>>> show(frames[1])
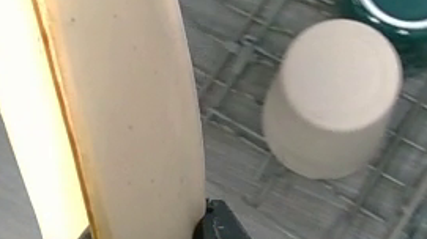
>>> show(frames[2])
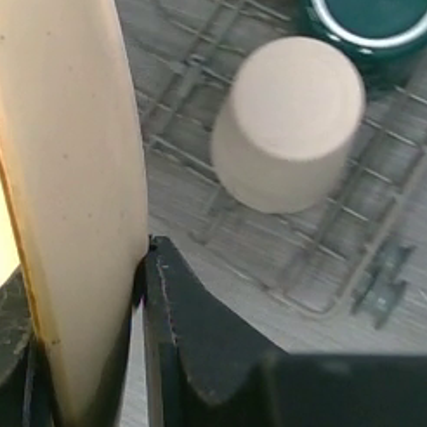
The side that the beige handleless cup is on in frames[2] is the right.
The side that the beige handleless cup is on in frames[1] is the right.
